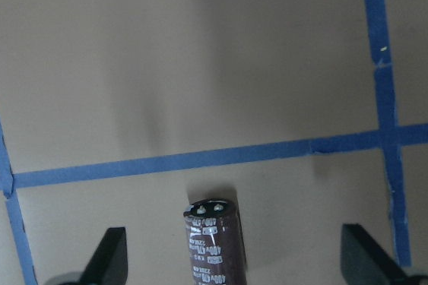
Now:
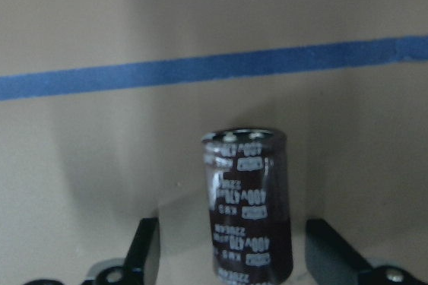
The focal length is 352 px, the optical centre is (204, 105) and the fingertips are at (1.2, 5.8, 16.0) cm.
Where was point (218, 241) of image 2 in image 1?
[196, 276]
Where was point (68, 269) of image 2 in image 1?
out of view
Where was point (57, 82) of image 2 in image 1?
[94, 171]
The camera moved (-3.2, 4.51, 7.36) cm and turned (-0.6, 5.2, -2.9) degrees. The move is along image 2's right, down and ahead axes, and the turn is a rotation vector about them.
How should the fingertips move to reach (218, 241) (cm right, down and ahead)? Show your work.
Match in image 1: (196, 276)
Lens distortion: small
Corrected for the turn = (196, 276) rotated by (0.6, -5.2, 2.9) degrees = (155, 271)
Parallax in x = 155 - 218 = -63 px
Pixels from centre = 155 - 204 = -49 px
Depth = (focal length * move right - pixels from centre * move ahead) / parallax = (352 * (-3.2) - (-49) * 7.36) / (-63) = (-1126.4 - (-360.64)) / (-63) = -765.76 / (-63) = 12.2 cm
Right of the camera = (x - centre x) * depth / focal length = (218 - 204) * 12.2 / 352 = 0.5 cm
Down from the camera = (y - centre y) * depth / focal length = (241 - 105) * 12.2 / 352 = 4.7 cm
Offset = (right, down, depth) - fingertips = (0.5, 4.7, 12.2) - (1.2, 5.8, 16.0) = (-0.7, -1.1, -3.8) cm
Between the fingers? maybe
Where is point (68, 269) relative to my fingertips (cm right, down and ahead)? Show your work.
Match in image 1: out of view, so can't triangulate
Estimated depth ~ 15.6 cm
Right of the camera = (x - centre x) * depth / focal length = (68 - 204) * 15.6 / 352 = -6.0 cm
Down from the camera = (y - centre y) * depth / focal length = (269 - 105) * 15.6 / 352 = 7.3 cm
Offset = (right, down, depth) - fingertips = (-6.0, 7.3, 15.6) - (1.2, 5.8, 16.0) = (-7.2, 1.5, -0.4) cm
Between the fingers? no
